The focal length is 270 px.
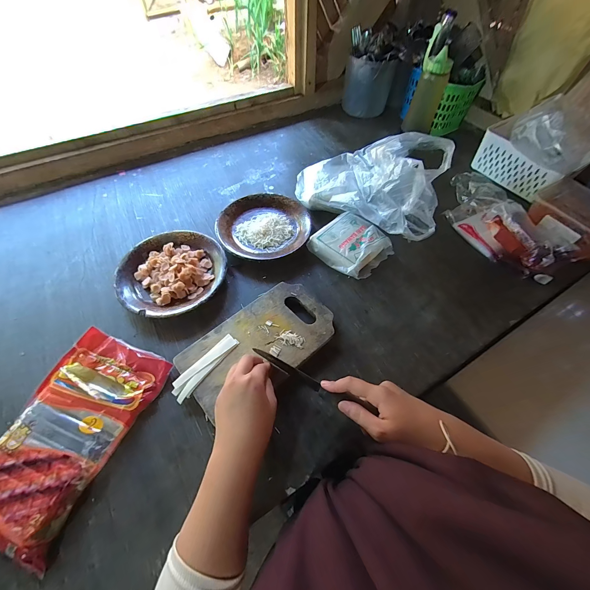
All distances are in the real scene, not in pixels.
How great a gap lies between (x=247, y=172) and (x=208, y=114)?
0.204 metres

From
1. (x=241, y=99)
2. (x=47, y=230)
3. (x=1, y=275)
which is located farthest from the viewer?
(x=241, y=99)

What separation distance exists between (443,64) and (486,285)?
1.727ft

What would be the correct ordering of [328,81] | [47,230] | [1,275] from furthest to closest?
1. [328,81]
2. [47,230]
3. [1,275]

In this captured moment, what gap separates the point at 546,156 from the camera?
538 millimetres

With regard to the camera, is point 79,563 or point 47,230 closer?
point 79,563

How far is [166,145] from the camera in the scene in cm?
69.6

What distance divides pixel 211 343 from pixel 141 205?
1.283ft

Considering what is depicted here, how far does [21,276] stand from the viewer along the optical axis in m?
0.494

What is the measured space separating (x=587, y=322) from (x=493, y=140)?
0.524 meters

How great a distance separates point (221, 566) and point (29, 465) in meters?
0.254

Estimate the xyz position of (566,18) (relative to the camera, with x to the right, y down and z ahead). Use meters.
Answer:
(0.581, -0.592, 0.582)

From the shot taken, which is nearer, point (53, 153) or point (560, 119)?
point (560, 119)

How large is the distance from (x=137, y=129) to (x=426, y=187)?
0.670 meters

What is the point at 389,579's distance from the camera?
0.595ft

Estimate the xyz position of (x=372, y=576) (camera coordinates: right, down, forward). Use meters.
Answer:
(0.053, 0.194, 0.187)

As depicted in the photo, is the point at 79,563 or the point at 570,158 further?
the point at 570,158

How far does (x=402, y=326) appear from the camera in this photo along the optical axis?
45.7 cm

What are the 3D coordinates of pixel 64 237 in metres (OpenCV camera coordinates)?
(-0.466, -0.116, 0.548)

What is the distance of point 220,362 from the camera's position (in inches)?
15.72

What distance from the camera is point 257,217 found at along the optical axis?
0.575m

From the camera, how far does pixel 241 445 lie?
29.2 centimetres

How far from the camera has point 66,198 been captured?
61.6cm
